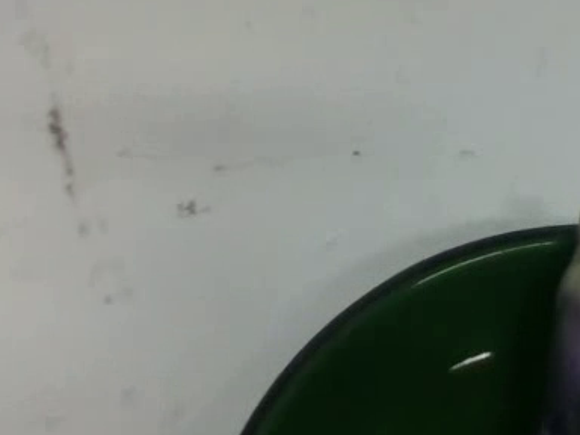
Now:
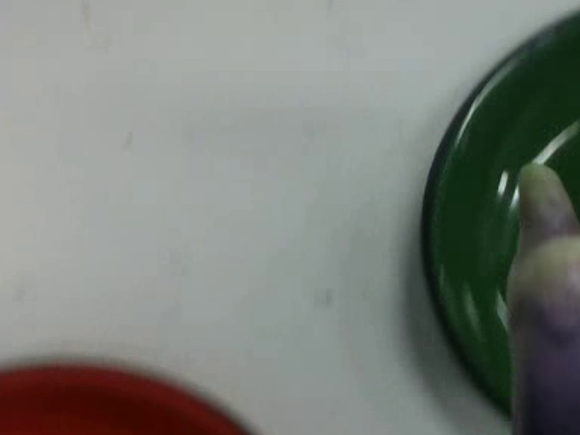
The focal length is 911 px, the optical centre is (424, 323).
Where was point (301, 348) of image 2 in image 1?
out of view
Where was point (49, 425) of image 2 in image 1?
out of view
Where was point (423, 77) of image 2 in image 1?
[213, 359]
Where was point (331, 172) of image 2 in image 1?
out of view
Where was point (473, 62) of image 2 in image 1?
[284, 335]
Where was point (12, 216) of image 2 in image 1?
out of view
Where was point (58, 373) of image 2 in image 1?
out of view
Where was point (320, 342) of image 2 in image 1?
out of view
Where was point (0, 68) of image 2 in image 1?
out of view
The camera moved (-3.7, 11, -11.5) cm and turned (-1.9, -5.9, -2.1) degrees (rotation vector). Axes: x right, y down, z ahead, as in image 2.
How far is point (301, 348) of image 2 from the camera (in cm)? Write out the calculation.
Same point in image 1: out of view, so can't triangulate
Estimated depth ≈ 37.6 cm
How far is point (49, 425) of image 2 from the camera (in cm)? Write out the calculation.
Same point in image 1: out of view, so can't triangulate
Estimated depth ≈ 36.2 cm
